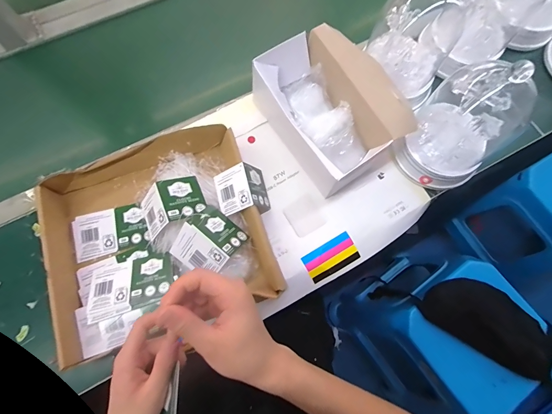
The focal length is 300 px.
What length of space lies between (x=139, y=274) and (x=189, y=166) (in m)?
0.186

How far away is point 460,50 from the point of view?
55.6cm

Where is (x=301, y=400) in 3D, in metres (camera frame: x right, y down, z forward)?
(0.026, 0.191, 0.295)

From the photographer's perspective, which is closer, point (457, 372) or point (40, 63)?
point (40, 63)

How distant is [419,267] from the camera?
3.199 feet

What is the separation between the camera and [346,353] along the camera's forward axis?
3.546ft

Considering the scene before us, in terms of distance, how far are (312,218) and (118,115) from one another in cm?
60.5

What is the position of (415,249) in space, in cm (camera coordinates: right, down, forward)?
(55.4, 16.7, 117.9)

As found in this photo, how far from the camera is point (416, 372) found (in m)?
0.965

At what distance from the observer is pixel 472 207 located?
1.027 m

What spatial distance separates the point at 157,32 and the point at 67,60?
0.658 feet

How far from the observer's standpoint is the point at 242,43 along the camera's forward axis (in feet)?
2.521

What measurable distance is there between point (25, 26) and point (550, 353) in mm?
1312

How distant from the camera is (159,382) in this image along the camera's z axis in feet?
1.010

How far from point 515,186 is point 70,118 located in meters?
1.225

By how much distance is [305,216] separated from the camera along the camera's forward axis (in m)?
0.506

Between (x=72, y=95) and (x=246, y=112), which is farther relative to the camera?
(x=72, y=95)

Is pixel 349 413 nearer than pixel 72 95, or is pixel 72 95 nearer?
pixel 349 413

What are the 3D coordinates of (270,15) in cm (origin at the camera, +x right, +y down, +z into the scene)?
(-1.3, -48.5, 75.6)

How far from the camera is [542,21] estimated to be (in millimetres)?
571

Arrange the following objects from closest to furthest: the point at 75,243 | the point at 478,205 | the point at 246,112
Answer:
the point at 75,243, the point at 246,112, the point at 478,205

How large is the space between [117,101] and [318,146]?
571 millimetres

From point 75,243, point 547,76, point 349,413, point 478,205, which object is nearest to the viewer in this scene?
point 349,413
